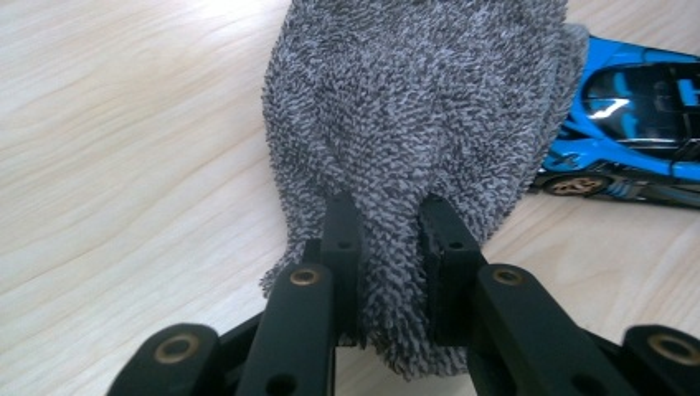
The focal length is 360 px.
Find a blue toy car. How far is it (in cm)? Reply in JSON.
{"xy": [623, 155], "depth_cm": 13.2}
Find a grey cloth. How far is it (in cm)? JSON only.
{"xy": [418, 88], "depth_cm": 12.0}
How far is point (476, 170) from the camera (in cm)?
10.6
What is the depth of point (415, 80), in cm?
12.2
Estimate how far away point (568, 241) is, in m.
0.144
